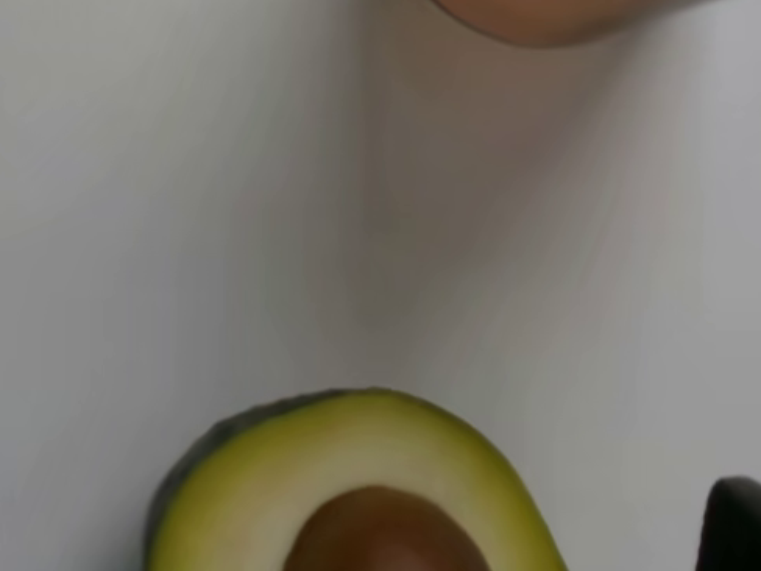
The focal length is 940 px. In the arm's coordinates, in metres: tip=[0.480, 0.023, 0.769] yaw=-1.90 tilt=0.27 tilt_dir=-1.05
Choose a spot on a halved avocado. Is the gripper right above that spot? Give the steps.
Halved avocado: pixel (364, 517)
Spot straight below the gripper: (337, 488)
Error right in the image ≈ 0.003 m
Error up in the image ≈ -0.003 m
Image right, in the arm's axes = (cos(yaw), sin(yaw)) = (cos(-1.90), sin(-1.90)) = (-0.323, -0.946)
Image up, in the arm's axes = (-sin(yaw), cos(yaw)) = (0.946, -0.323)
Move = error right × image right + error up × image up = 0.003 × (-0.323, -0.946) + (-0.003) × (0.946, -0.323) = (-0.004, -0.002) m
Goal = tip + move = (0.480, 0.023) + (-0.004, -0.002) = (0.476, 0.021) m
Length of the move = √((-0.004)² + (-0.002)²) = 0.004 m
Lined up (within 0.02 m)? 0.004 < 0.02, so yes
